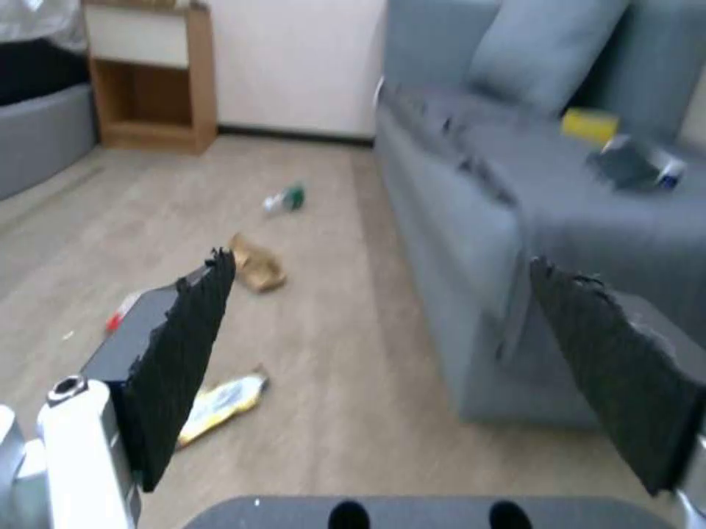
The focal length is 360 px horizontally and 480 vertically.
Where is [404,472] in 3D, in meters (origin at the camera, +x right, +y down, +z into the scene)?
(0.079, 0.239, 0.551)

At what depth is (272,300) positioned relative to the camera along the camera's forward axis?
2.743 feet

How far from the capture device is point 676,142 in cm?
97.0

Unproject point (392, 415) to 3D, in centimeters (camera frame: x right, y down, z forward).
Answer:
(6.8, 19.8, 62.9)

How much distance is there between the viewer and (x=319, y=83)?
1807 mm

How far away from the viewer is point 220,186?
131.7 centimetres

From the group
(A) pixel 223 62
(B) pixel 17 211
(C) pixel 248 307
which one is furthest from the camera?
(A) pixel 223 62

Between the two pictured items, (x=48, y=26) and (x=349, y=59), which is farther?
(x=349, y=59)

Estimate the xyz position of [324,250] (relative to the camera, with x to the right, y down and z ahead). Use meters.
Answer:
(-0.084, -0.034, 1.049)

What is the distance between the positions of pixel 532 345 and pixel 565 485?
21.8 cm

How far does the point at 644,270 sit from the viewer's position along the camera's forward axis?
47.0 cm

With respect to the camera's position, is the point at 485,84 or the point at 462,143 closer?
the point at 462,143

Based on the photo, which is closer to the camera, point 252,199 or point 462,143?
point 462,143

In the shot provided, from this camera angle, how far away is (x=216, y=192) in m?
1.278

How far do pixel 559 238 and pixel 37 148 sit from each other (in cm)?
149.4

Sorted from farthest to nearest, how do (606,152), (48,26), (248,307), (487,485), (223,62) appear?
1. (223,62)
2. (48,26)
3. (248,307)
4. (606,152)
5. (487,485)

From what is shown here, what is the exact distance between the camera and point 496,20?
4.868 ft

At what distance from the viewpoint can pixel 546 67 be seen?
1113 millimetres

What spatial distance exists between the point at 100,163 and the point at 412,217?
4.078 feet

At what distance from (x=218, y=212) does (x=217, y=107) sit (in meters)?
0.848

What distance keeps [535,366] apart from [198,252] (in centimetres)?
82.5

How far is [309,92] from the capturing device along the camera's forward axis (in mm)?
1816

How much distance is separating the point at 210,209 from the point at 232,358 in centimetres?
59.8
